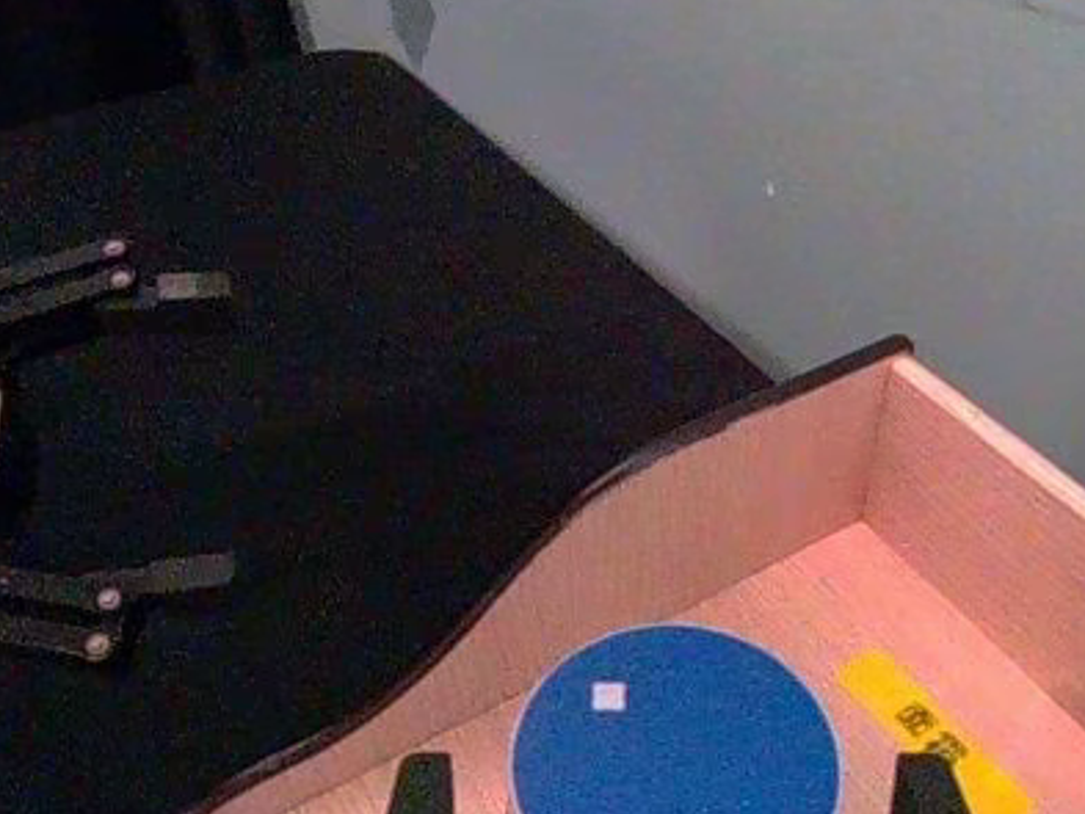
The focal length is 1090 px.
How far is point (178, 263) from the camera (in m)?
0.540
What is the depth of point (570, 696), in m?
0.178
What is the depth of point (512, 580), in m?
0.225
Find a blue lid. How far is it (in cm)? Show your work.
Pixel: (675, 760)
Endpoints: (512, 772), (837, 772)
Size in pixels = 837 - 512 = 325 px
True size: about 5.0 cm
Distance from the camera = focal length * true size / size in pixels = 1090 * 5.0 / 325 = 16.8 cm
